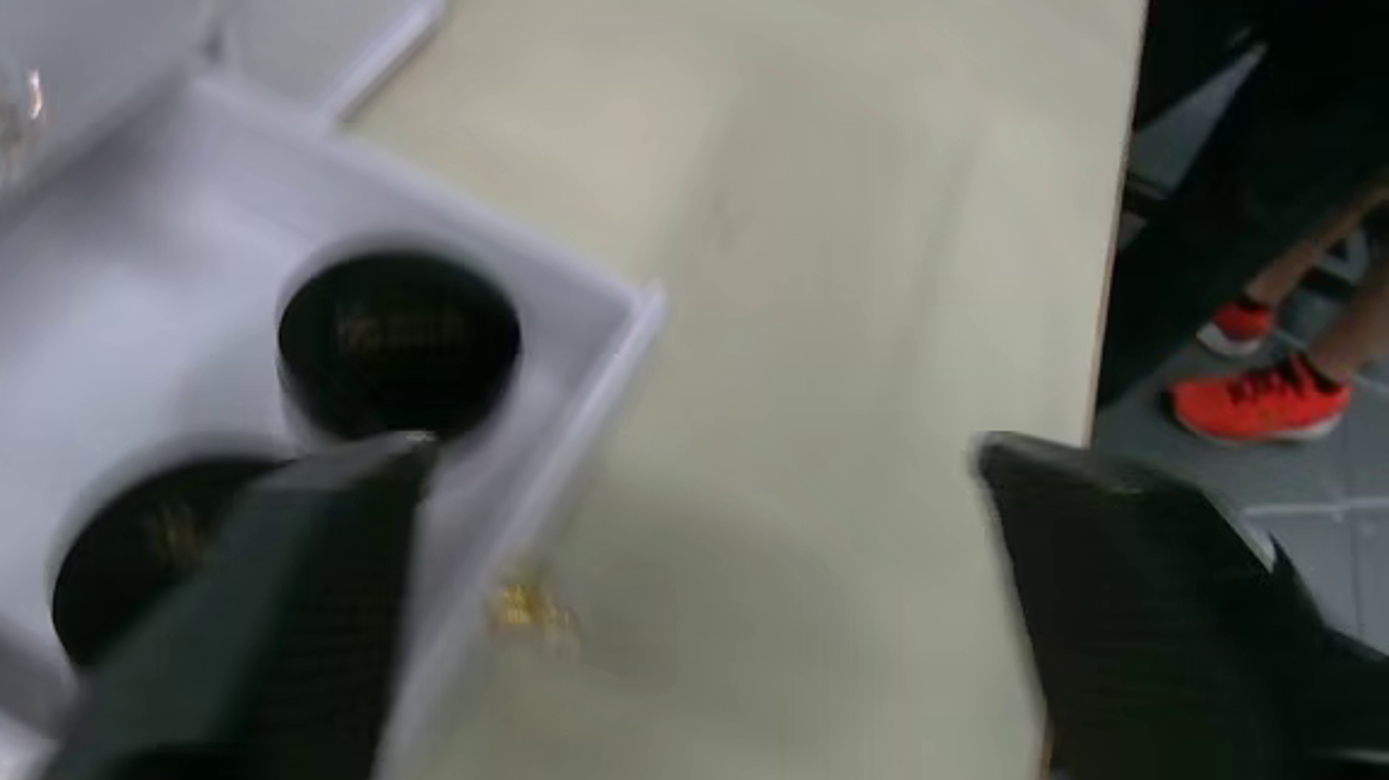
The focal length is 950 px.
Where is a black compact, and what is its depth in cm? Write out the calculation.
Pixel: (403, 343)
Endpoints: (280, 345), (521, 345)
Apparent size = 521 - 280 = 241 px
Real size ≈ 4.8 cm
Depth = focal length × real size / apparent size = 950 × 4.8 / 241 = 18.9 cm
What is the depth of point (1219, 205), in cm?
87.1
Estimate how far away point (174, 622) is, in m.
0.06
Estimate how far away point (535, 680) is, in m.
0.19
